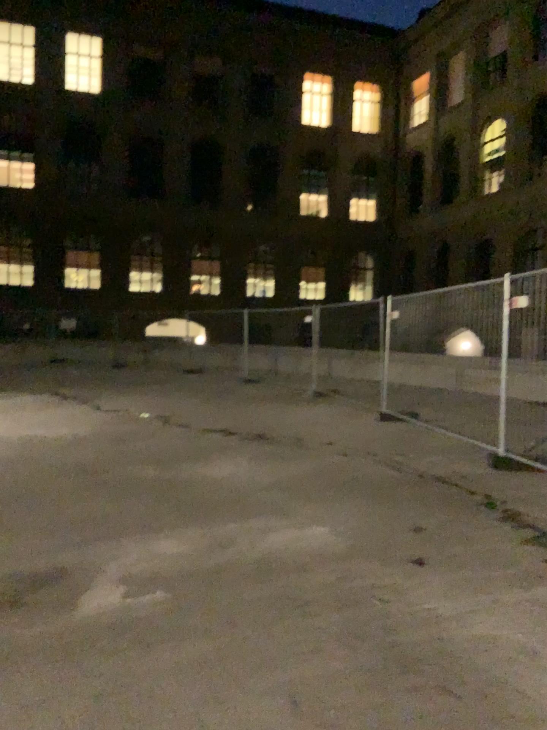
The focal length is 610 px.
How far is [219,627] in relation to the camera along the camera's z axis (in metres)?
2.63

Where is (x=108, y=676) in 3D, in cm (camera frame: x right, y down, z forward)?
(-61, 118, 226)

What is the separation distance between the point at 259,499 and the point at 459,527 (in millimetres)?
1492

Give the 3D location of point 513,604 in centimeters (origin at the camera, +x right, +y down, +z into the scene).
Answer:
(115, 118, 293)

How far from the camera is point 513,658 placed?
241cm

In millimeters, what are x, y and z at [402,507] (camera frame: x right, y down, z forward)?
(969, 1127, 4574)

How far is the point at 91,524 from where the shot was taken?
406cm

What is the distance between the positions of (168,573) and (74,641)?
2.58ft

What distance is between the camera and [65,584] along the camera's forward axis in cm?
310

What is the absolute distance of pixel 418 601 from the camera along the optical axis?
9.60ft

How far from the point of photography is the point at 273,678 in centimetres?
224

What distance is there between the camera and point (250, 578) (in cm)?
318

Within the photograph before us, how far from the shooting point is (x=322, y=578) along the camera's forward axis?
126 inches

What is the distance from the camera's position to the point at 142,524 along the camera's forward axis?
4074 mm
